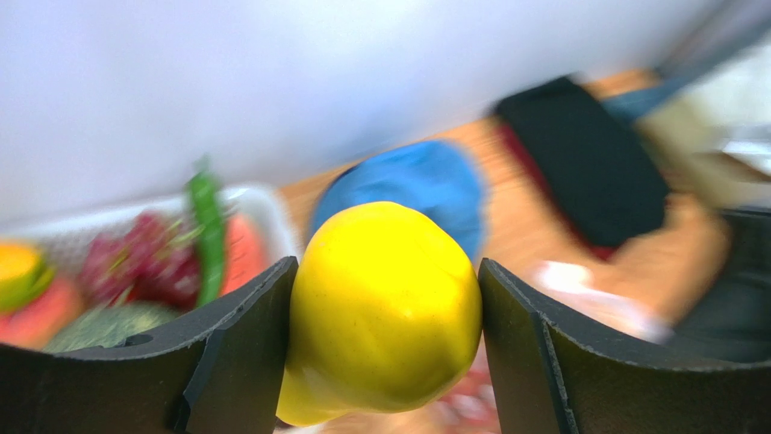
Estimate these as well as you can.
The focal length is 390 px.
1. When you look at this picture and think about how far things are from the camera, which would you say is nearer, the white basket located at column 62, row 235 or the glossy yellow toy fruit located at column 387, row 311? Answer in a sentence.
Weighing the white basket located at column 62, row 235 against the glossy yellow toy fruit located at column 387, row 311 for camera distance, the nearer is the glossy yellow toy fruit.
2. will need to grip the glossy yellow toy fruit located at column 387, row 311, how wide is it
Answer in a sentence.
The glossy yellow toy fruit located at column 387, row 311 is roughly 6.2 cm across.
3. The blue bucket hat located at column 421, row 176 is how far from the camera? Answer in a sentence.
The z-distance from the camera to the blue bucket hat located at column 421, row 176 is 43.5 cm.
